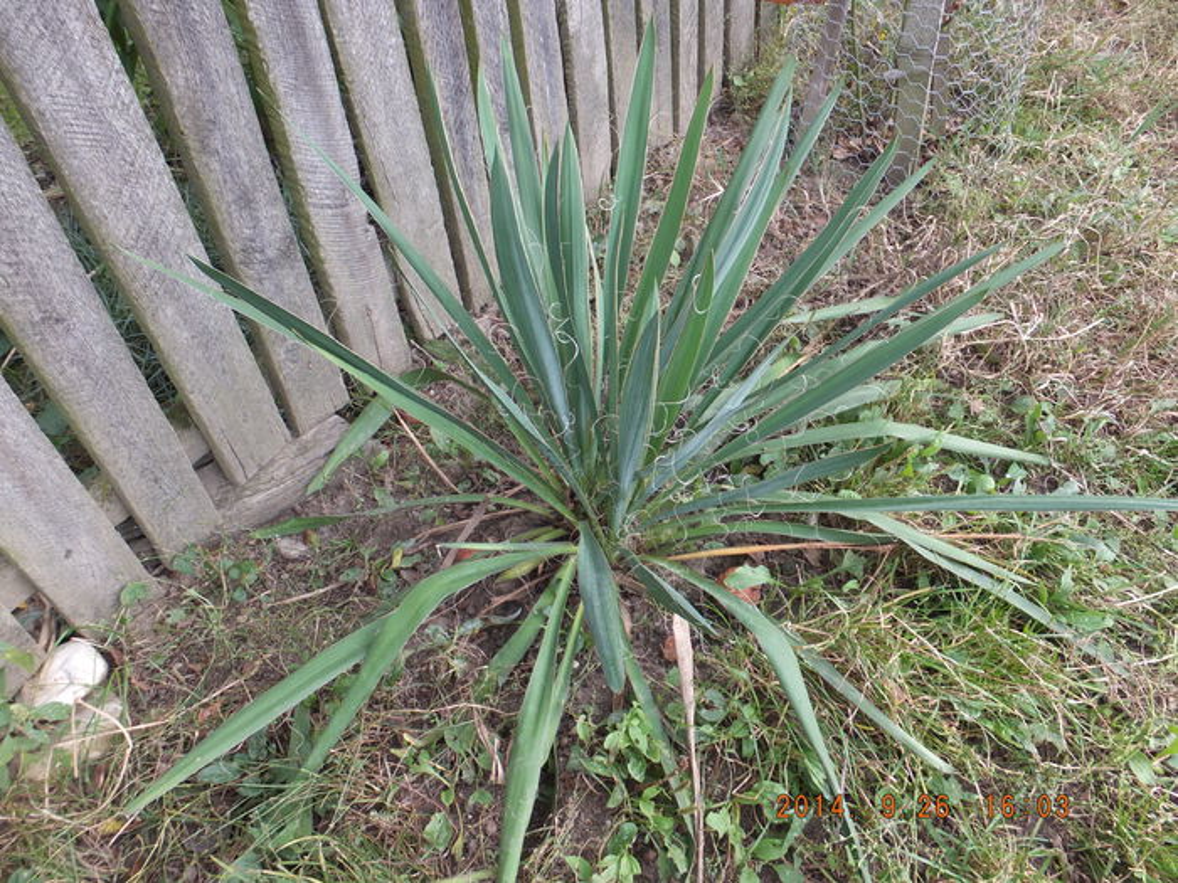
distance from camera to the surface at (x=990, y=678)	99.1 cm
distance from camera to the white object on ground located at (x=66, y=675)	99.5 cm
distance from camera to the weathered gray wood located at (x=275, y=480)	114.7 cm
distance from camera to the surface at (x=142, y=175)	90.4 cm
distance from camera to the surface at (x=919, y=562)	108.6 cm
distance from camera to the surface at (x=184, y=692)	101.4 cm
